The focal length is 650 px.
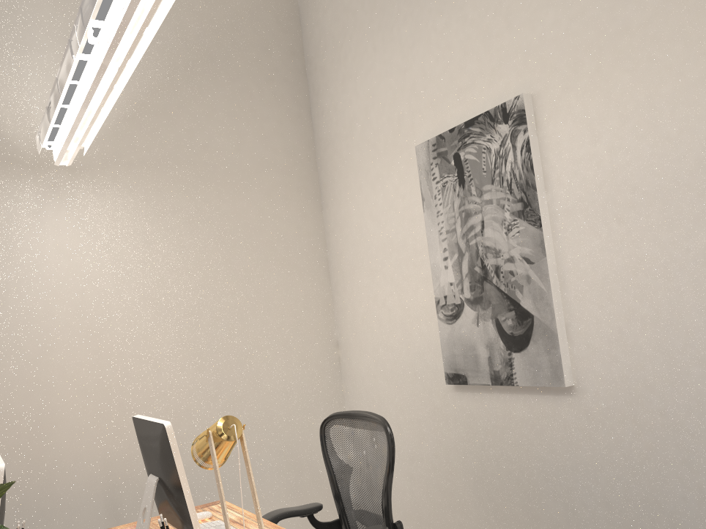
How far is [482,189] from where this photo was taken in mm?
2845

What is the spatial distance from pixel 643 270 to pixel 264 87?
105 inches

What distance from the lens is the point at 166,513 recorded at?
2395 mm

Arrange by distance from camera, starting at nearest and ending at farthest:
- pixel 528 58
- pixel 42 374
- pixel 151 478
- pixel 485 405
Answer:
1. pixel 151 478
2. pixel 528 58
3. pixel 485 405
4. pixel 42 374

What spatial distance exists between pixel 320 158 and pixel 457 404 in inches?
72.4

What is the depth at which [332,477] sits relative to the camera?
2.96m

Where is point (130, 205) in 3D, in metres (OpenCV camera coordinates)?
(-1.21, -0.32, 3.55)

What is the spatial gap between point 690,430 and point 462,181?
138cm

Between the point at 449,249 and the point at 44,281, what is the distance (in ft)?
6.63

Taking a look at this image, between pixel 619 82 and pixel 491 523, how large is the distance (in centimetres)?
198

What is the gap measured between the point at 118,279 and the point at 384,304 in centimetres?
144

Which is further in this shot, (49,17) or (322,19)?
(322,19)

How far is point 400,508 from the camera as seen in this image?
11.8 feet

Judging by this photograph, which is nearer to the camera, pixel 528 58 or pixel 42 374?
pixel 528 58

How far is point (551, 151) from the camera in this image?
8.44ft

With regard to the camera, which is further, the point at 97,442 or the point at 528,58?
the point at 97,442

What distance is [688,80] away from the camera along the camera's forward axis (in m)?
2.09

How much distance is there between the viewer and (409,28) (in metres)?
3.30

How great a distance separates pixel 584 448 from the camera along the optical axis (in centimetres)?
250

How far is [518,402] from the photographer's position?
9.15 feet

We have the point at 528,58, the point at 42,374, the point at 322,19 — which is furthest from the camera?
the point at 322,19

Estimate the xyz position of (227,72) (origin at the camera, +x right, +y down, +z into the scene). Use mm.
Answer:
(-763, -1165, 3961)

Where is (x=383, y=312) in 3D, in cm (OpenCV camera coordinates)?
(17, 27, 364)
